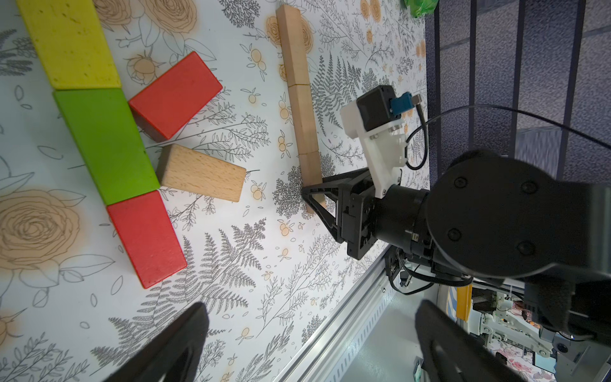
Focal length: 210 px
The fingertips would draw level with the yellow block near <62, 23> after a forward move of 7.3 cm.
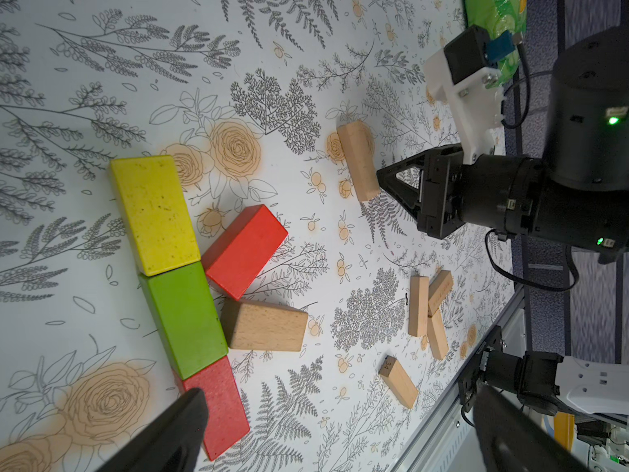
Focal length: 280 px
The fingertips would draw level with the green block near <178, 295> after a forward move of 6.7 cm.
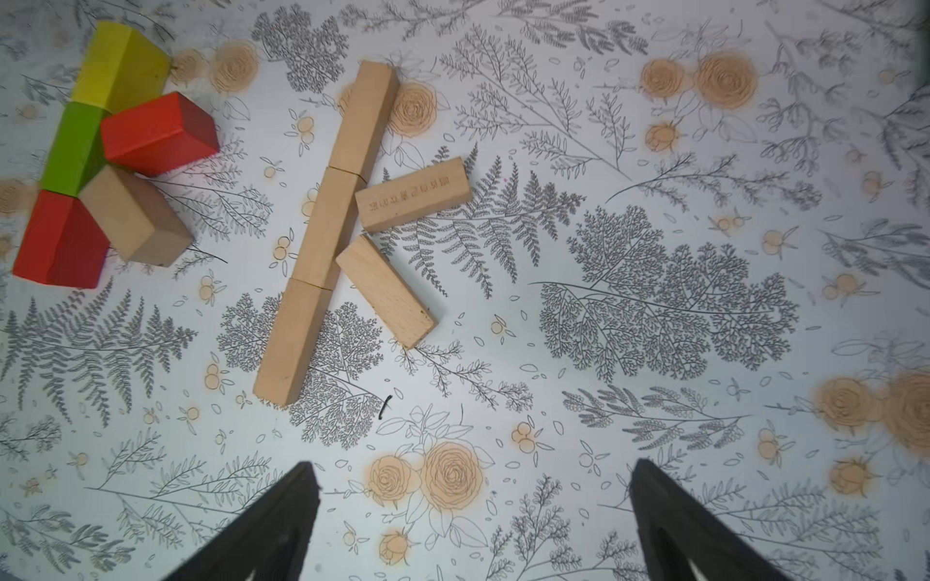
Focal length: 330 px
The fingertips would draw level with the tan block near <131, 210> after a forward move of 15.2 cm.
